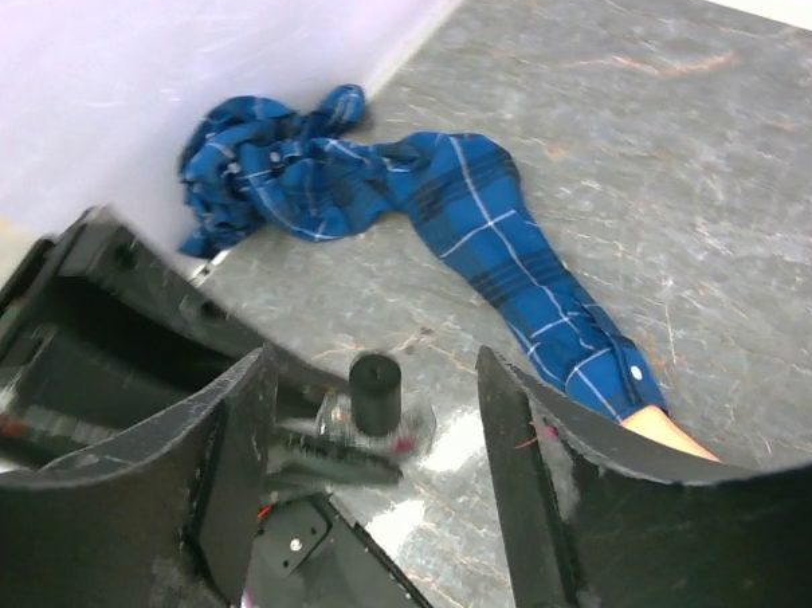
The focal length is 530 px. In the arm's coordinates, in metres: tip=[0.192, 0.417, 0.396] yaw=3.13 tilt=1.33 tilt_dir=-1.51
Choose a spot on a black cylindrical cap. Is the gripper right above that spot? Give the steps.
Black cylindrical cap: at (376, 373)
Where the gripper would land: (377, 360)
Gap right in the image ≈ 0.001 m
Gap up in the image ≈ -0.005 m
Image right, in the arm's axes = (cos(yaw), sin(yaw)) = (cos(3.13), sin(3.13)) = (-1.000, 0.012)
Image up, in the arm's axes = (-sin(yaw), cos(yaw)) = (-0.012, -1.000)
Move = gap right × image right + gap up × image up = 0.001 × (-1.000, 0.012) + (-0.005) × (-0.012, -1.000) = (-0.001, 0.005) m
Target = tip + move = (0.192, 0.417) + (-0.001, 0.005) = (0.191, 0.422) m
Distance to move = √((-0.001)² + 0.005²) = 0.005 m
Lined up (within 0.02 m)? 0.005 < 0.02, so yes
